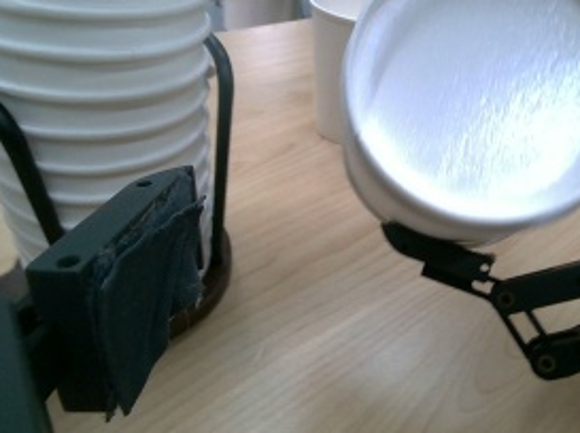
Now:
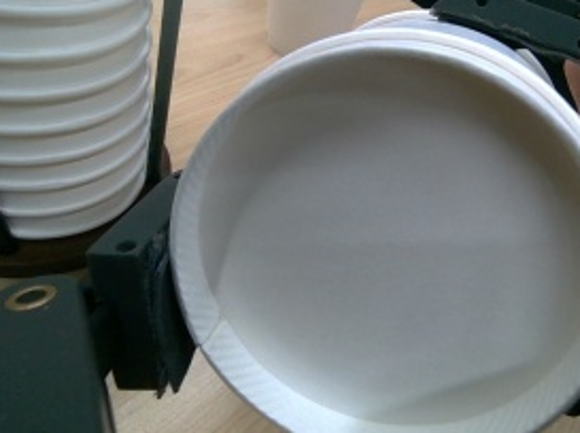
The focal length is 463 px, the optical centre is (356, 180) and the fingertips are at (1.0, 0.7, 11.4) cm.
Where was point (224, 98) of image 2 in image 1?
[278, 184]
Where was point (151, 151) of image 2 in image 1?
[214, 224]
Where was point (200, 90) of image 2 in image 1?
[257, 178]
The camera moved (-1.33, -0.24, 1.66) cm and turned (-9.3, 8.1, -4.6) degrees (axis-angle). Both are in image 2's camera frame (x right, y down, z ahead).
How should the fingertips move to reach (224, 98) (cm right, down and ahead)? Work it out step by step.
Match in image 1: (278, 184)
Lens distortion: small, but the shift is too small to rely on once the turn is undone
Depth by eye ~ 30.0 cm
Right of the camera = (x - centre x) * depth / focal length = (224 - 356) * 30.0 / 463 = -8.6 cm
Down from the camera = (y - centre y) * depth / focal length = (98 - 180) * 30.0 / 463 = -5.3 cm
From the fingertips = (right, down, depth) - fingertips = (-8.6, -5.3, 30.0) - (1.0, 0.7, 11.4) = (-9.6, -6.0, 18.6) cm
Would the fingertips close on that exact spot? no
